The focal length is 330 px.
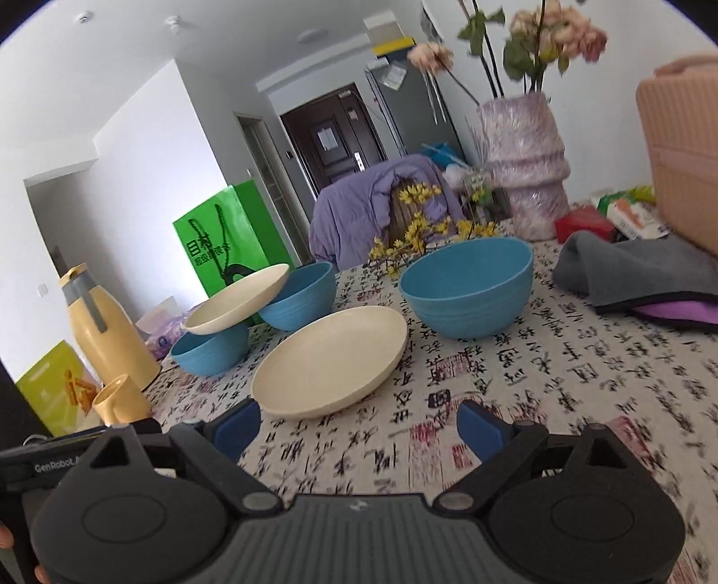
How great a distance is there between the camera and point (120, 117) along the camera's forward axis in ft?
7.175

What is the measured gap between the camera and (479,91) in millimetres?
1438

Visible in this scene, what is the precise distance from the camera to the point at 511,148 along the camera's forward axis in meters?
0.413

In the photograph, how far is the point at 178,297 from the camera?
10.174 ft

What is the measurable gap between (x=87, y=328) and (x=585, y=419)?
79.4 cm

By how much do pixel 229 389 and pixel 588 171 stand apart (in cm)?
109.7

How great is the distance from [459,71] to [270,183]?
253.5 cm

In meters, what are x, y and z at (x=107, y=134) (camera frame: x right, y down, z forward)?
(-2.615, -1.963, 2.273)

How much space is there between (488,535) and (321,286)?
1.508 ft

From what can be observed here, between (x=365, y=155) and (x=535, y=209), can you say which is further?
(x=365, y=155)

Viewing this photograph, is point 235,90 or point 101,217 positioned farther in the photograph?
point 235,90

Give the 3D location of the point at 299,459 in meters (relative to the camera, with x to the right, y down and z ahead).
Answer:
(-0.055, 0.121, 0.282)

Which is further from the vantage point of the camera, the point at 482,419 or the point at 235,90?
the point at 235,90

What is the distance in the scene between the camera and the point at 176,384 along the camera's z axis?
0.552 m

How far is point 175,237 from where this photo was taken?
2785 mm

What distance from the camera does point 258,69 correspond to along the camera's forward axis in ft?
10.155

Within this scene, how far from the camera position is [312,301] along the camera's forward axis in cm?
48.6
